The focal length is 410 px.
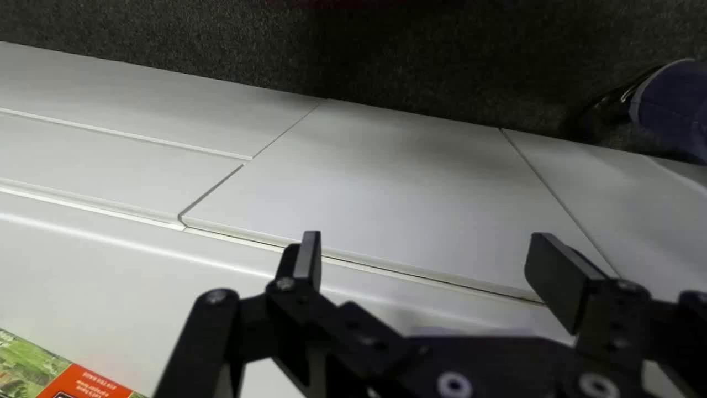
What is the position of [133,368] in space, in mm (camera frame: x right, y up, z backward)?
(-210, -162, -390)

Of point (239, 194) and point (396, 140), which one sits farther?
point (396, 140)

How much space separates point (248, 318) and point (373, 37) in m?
1.002

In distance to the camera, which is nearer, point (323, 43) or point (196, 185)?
point (196, 185)

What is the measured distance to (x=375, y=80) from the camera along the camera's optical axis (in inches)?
41.43

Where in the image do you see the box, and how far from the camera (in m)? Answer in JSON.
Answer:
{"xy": [32, 368], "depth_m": 0.393}

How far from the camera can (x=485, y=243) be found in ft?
1.408

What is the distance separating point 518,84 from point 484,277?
0.777 metres

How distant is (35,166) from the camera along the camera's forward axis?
445mm

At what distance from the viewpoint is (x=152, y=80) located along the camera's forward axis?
3.181 feet

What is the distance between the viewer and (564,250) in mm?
141

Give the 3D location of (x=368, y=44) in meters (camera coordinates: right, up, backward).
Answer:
(0.040, 0.392, -1.017)

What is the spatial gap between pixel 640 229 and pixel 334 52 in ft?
2.576

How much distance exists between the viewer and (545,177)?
68.5cm

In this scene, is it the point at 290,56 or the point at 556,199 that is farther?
the point at 290,56

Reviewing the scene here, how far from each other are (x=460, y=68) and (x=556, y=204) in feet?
1.786

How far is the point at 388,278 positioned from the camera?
0.350 m

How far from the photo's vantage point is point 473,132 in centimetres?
94.7
